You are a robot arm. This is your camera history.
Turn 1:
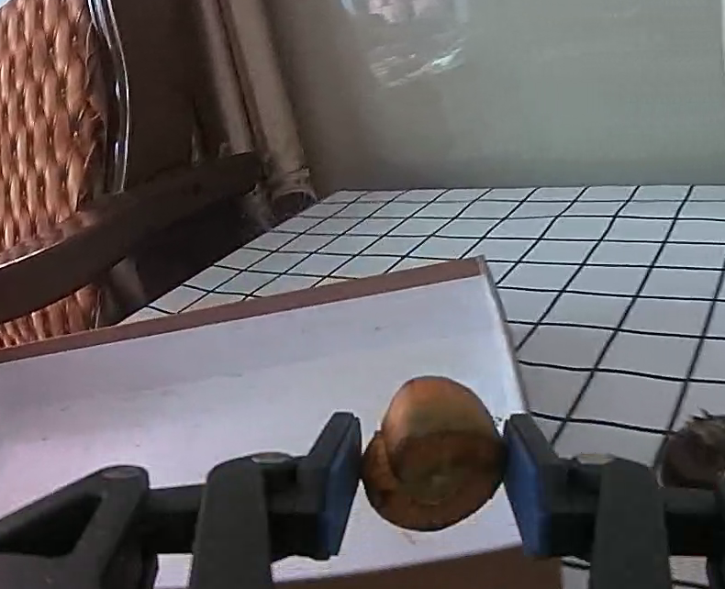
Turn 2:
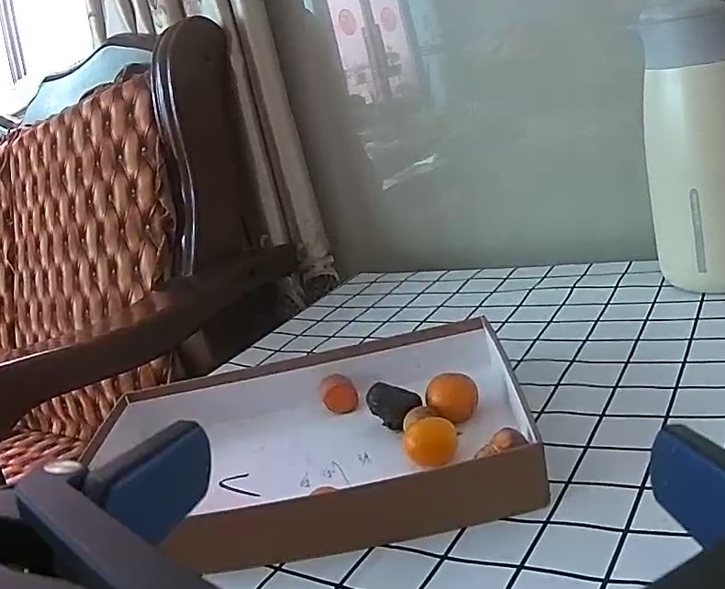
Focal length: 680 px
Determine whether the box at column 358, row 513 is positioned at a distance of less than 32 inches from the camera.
yes
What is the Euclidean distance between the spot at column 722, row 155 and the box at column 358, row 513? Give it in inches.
About 17.2 inches.
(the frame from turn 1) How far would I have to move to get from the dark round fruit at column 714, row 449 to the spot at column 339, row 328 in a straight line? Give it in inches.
They're about 8.7 inches apart.
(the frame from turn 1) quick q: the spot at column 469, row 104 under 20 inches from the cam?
no
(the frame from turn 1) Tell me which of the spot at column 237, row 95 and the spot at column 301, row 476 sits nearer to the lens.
The spot at column 301, row 476 is in front.
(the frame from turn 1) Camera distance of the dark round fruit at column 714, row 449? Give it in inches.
8.3 inches.
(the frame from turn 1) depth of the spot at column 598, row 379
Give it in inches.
That's 12.3 inches.
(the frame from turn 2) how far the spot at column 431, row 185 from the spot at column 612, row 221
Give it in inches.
roughly 9.5 inches
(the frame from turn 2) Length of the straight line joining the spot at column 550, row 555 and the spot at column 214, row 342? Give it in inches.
Close to 23.3 inches.
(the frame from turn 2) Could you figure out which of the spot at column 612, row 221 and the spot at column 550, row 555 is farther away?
The spot at column 612, row 221 is more distant.
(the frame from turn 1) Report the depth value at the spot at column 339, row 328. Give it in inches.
Depth: 15.1 inches.
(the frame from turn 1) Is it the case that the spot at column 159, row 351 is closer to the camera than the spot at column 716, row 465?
no
